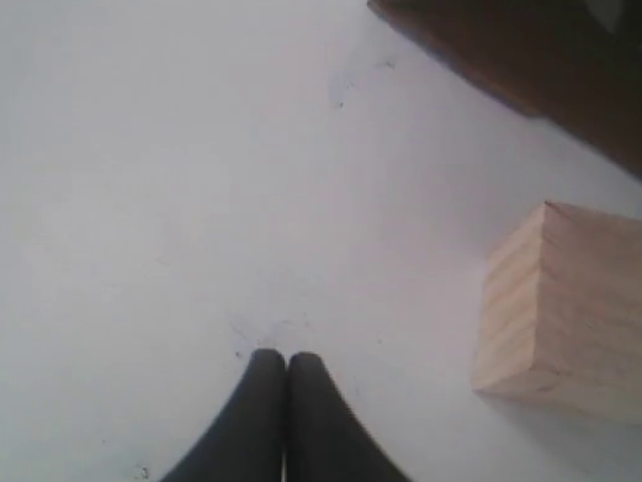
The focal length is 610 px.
the pale wooden cube near <584, 313> forward distance from tips along the tool axis:
3.1 inches
the pale wooden cube near <584, 313> lateral displacement from the gripper axis:
3.9 inches to the right
